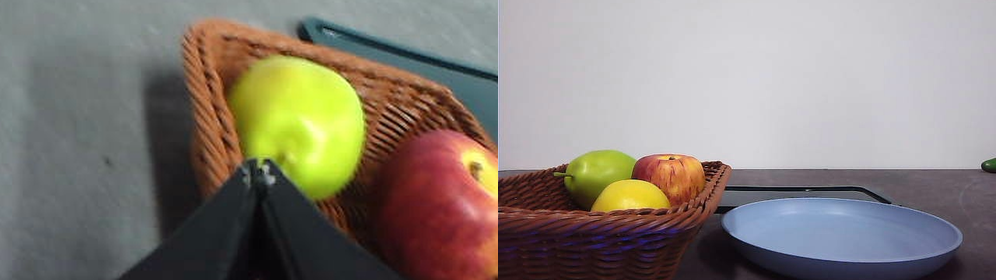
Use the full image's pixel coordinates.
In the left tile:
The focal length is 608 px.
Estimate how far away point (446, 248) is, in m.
0.273
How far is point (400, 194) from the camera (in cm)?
28.9
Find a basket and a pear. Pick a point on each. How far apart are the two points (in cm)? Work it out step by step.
Basket: at (208, 89), depth ≈ 27.7 cm
Pear: at (300, 121), depth ≈ 26.7 cm
Difference in the image plane ≈ 4.3 cm
Depth difference = 27.7 - 26.7 = 1.0 cm
Distance = √(difference in the image plane² + depth difference²) = √(4.3² + 1.0²) = 4.4 cm
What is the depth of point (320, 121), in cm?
27.0
